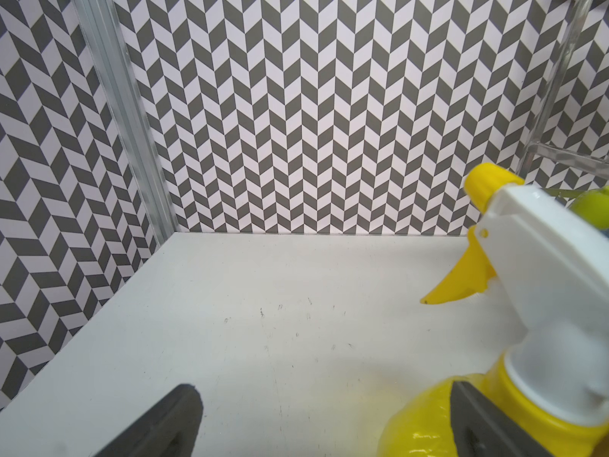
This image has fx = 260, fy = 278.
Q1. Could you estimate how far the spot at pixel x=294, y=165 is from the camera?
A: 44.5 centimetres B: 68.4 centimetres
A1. A

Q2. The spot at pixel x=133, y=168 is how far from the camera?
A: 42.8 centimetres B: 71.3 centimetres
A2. A

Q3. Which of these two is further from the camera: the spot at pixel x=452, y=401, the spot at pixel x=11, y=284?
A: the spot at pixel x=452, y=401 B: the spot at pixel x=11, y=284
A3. B

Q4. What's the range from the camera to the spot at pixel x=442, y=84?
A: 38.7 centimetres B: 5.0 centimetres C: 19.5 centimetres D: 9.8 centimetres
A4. A

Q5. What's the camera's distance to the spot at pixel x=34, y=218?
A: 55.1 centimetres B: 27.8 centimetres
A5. B

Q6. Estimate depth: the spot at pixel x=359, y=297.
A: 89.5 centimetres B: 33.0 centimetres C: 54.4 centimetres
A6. B

